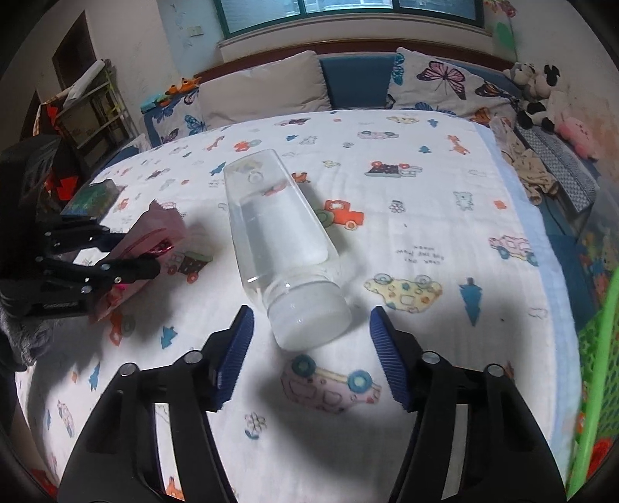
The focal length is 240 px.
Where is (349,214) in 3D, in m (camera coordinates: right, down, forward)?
(0.031, -0.028, 0.189)

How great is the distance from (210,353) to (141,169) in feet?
1.630

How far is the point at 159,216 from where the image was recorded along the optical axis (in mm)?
164

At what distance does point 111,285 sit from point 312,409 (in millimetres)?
158

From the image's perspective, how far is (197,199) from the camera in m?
0.249

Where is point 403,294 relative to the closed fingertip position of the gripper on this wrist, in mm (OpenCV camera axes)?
(56, -9, 9)

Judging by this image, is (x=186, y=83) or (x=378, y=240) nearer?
(x=378, y=240)

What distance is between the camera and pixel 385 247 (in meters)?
0.163

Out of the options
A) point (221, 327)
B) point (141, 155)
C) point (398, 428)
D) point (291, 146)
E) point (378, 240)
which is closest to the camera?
point (398, 428)

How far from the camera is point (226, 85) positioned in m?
0.840

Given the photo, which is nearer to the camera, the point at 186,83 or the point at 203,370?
the point at 203,370

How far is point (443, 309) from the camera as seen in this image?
12.6 centimetres

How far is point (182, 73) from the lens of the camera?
1.021m

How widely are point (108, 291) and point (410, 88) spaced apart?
1039 millimetres

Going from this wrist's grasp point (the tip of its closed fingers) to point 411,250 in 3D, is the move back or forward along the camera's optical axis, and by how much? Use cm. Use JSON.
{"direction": "forward", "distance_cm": 2.7}

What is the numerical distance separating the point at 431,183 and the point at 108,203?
511 mm

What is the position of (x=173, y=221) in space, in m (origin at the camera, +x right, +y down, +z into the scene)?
(-0.112, -0.023, 0.170)

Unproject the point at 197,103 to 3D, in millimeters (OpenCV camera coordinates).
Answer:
(-573, -732, 933)

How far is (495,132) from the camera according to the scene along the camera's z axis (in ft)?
1.985

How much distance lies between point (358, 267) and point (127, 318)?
7.88 inches

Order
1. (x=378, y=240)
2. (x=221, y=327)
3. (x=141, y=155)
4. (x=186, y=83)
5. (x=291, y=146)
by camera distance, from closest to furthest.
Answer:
(x=221, y=327), (x=378, y=240), (x=291, y=146), (x=141, y=155), (x=186, y=83)

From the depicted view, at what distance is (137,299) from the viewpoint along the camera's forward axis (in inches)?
6.70

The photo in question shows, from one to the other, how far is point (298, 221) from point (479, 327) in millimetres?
126

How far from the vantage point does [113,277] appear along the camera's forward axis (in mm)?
126

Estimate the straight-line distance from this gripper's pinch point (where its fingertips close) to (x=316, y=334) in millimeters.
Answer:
18

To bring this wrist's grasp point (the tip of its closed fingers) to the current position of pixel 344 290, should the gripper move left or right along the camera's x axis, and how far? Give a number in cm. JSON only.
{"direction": "right", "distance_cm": 2.0}

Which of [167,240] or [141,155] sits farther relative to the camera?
[141,155]
